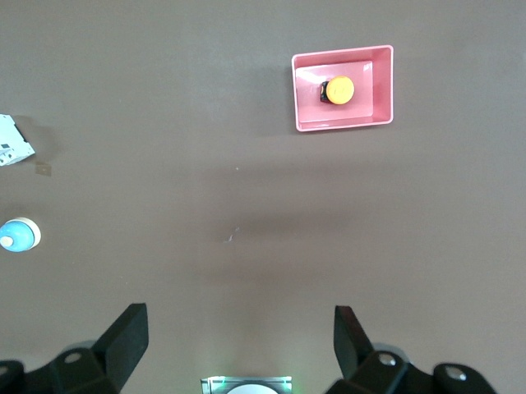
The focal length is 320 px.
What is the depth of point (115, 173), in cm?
57.1
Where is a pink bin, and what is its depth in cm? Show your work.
Location: (383, 83)
Edges: (293, 94), (392, 84)
Apparent size = √((392 − 293)² + (94 − 84)²) = 100 px
Physical size ≈ 15.4 cm
Distance = focal length × physical size / apparent size = 320 × 15.4 / 100 = 49.3 cm
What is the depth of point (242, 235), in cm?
60.0
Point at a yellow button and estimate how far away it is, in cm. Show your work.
Location: (341, 89)
Edges: (340, 75), (340, 104)
Apparent size = 104 − 75 = 29 px
Physical size ≈ 3.9 cm
Distance = focal length × physical size / apparent size = 320 × 3.9 / 29 = 43.0 cm
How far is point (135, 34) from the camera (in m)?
0.509
